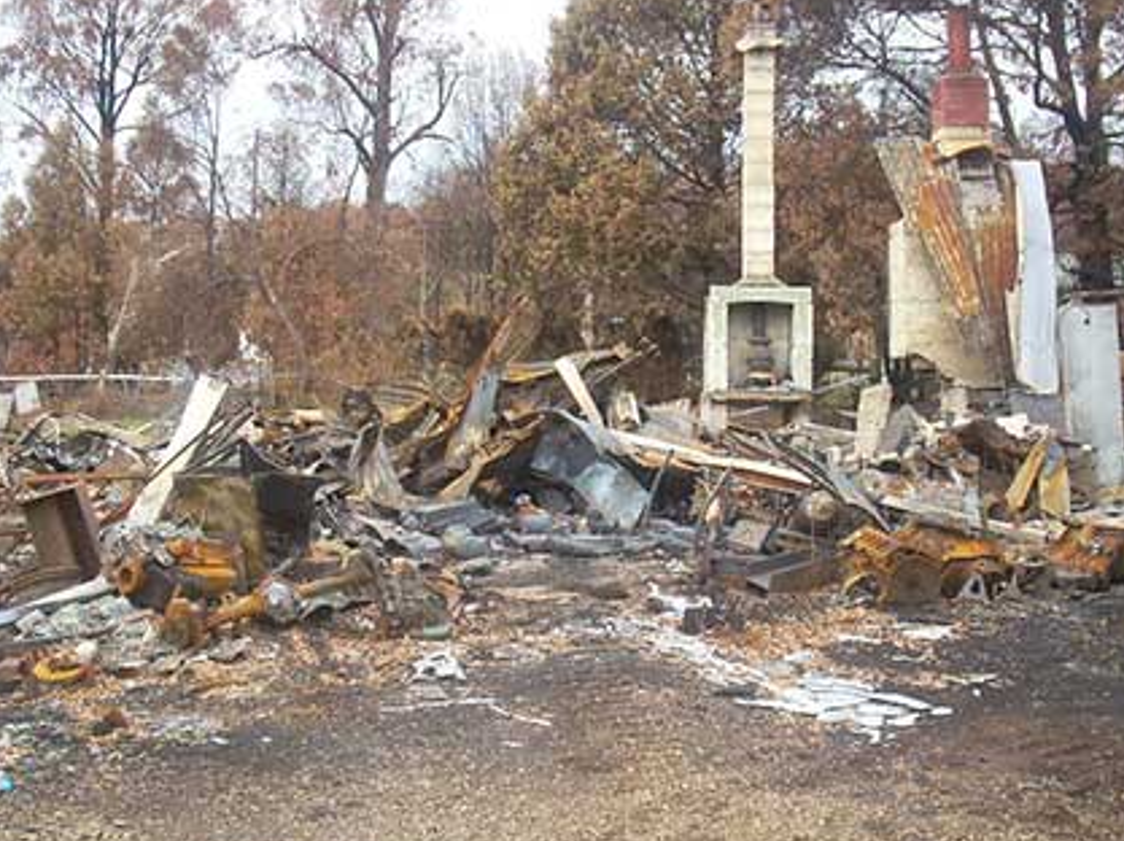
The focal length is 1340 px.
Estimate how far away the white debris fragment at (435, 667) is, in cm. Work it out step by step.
Edges: (410, 668), (465, 669)
Physical span ~ 28.5 cm
Span in the image = sqrt((465 - 410)**2 + (669 - 668)**2) = 55 px
Distance = focal length * physical span / span in the image = 1340 * 28.5 / 55 = 694.4 cm
